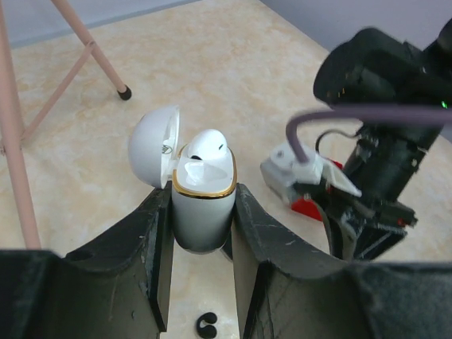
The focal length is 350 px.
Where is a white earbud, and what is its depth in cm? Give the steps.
Position in the image: (208, 148)
Endpoints: (188, 144), (227, 144)
Apparent size = 227 - 188 = 39 px
Real size ≈ 1.3 cm
Distance from the camera = focal length · real size / apparent size = 350 · 1.3 / 39 = 11.7 cm
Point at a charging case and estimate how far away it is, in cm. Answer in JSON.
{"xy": [204, 179], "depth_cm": 11.1}
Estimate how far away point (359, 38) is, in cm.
27.5
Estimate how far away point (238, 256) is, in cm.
10.8
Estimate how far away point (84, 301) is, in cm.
4.5
